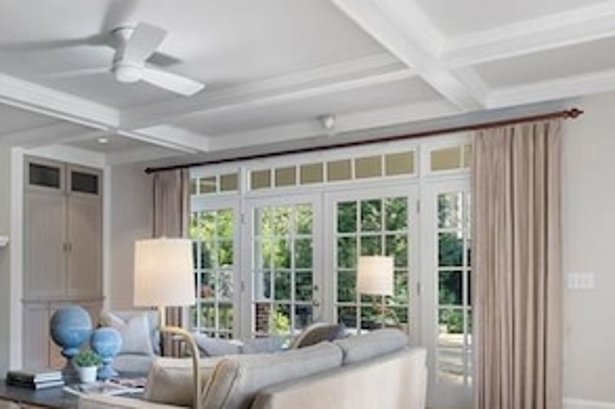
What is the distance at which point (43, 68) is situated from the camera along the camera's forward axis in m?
4.51

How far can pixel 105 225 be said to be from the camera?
7511mm

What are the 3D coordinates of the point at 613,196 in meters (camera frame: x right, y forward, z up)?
(2.15, 5.43, 0.03)

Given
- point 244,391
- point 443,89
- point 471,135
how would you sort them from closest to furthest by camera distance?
point 244,391, point 443,89, point 471,135

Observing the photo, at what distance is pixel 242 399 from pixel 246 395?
0.02 metres

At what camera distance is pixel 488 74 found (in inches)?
204

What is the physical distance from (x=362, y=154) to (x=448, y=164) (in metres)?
0.77

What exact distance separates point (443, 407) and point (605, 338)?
134 cm

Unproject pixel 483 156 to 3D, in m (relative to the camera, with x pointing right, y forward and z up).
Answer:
(1.34, 5.77, 0.36)

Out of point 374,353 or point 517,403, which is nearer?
point 374,353

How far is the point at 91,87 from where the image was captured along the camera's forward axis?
5040mm

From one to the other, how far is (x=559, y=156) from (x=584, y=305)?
1.13 m

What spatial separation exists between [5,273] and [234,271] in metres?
2.37

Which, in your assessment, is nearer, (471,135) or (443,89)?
(443,89)

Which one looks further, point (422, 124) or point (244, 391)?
point (422, 124)

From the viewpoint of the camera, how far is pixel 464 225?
595cm

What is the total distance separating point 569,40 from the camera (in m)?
4.38

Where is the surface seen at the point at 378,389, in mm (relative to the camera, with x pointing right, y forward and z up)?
(334, 3363, -916)

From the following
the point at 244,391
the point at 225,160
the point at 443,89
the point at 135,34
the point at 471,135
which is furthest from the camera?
the point at 225,160

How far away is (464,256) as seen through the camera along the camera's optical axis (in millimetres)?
5917

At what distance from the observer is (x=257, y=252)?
22.6ft

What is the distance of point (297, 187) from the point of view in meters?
6.72

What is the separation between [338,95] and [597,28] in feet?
5.79
